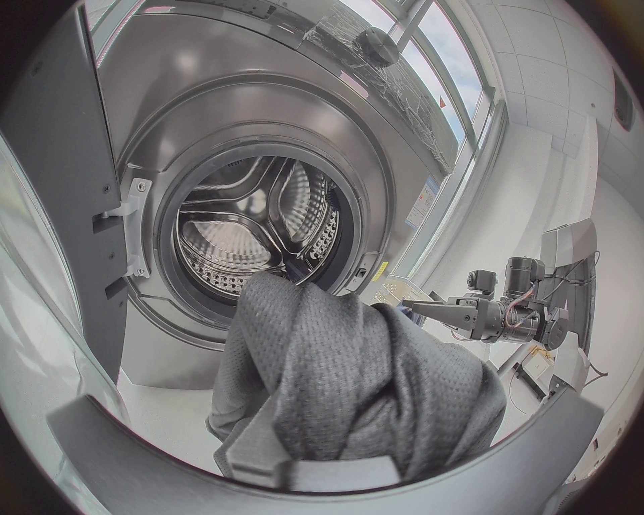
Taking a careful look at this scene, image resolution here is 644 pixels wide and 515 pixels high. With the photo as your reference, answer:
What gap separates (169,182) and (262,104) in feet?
0.42

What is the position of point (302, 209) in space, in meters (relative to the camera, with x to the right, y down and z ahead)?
(-0.066, -0.158, 0.565)

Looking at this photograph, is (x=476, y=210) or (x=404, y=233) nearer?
(x=404, y=233)

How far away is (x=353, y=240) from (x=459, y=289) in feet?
7.57

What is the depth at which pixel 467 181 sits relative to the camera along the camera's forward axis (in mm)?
1558

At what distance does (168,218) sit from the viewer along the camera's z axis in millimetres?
156

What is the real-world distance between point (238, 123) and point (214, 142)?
0.03 metres

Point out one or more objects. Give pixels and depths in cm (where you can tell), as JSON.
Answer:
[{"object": "drum", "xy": [254, 228], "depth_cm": 50.1}, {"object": "cloth", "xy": [355, 376]}]

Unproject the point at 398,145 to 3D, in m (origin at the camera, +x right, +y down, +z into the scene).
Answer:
(0.118, -0.172, 0.225)

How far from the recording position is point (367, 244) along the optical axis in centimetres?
33.4

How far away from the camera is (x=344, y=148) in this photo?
210 millimetres

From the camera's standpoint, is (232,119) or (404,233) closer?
(232,119)

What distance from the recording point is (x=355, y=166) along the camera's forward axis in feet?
0.76

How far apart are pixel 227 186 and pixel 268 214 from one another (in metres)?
0.14

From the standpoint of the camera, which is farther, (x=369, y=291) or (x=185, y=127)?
(x=369, y=291)

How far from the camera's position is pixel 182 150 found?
0.13m

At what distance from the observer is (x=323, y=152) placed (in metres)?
0.20

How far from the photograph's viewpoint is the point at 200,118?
124 millimetres
